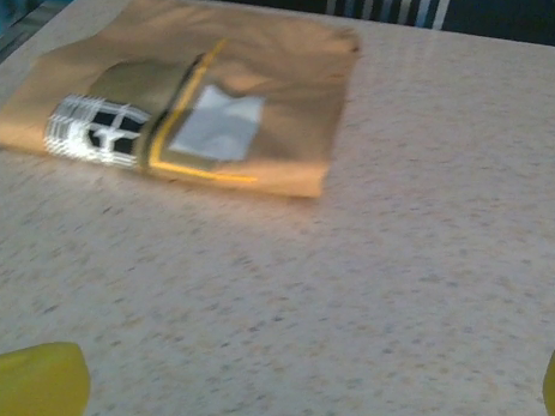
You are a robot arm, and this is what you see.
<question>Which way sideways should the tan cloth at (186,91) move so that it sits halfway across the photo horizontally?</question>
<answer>right</answer>
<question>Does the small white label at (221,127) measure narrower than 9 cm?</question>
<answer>yes</answer>
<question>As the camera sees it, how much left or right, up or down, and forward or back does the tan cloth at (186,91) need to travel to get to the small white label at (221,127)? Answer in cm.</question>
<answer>2.5 right, 2.5 down, 1.4 back</answer>
